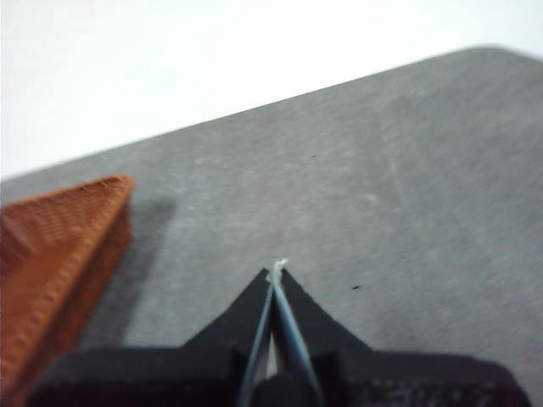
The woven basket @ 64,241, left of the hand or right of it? left
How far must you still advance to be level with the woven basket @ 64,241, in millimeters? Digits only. 302
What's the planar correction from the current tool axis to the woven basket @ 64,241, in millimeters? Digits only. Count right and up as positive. -257, -140
